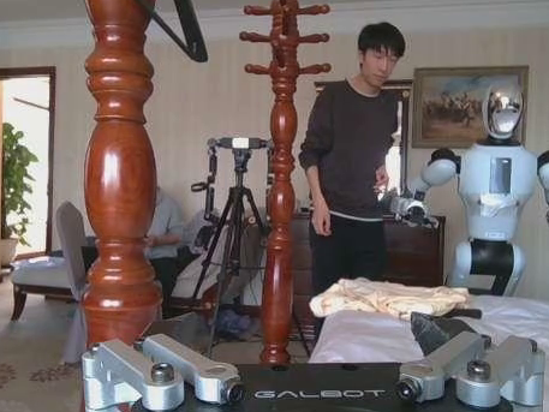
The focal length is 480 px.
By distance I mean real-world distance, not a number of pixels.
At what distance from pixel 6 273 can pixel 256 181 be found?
3.101 meters

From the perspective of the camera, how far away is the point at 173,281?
10.749 feet

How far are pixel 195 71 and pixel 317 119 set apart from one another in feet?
7.742

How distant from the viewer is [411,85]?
3628 mm

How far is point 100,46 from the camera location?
522 mm

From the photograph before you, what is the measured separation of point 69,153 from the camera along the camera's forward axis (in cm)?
426.3

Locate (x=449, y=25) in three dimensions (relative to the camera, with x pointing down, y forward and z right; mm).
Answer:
(-1371, 3595, 1335)

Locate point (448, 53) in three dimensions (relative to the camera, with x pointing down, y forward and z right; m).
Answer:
(-1.162, 3.598, 1.327)

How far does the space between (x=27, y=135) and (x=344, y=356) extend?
4.612 metres

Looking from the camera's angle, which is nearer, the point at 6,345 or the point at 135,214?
the point at 135,214

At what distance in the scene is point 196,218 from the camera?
3.849 metres

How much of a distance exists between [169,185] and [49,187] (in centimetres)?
115.7

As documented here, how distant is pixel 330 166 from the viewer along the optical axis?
196.4 centimetres

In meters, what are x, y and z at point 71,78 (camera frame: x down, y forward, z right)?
(-1.139, 4.258, -1.815)

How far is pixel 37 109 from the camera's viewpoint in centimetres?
463.0

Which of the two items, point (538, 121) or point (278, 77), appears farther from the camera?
point (538, 121)

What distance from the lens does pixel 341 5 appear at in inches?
146.45

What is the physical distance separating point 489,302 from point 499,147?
24.52 inches

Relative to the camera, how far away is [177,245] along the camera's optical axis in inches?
142.86

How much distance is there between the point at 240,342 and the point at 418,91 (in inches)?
89.74

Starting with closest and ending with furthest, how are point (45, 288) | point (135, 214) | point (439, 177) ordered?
point (135, 214) < point (439, 177) < point (45, 288)

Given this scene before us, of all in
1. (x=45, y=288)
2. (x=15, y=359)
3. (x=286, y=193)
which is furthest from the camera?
(x=45, y=288)

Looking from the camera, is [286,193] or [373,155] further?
[373,155]
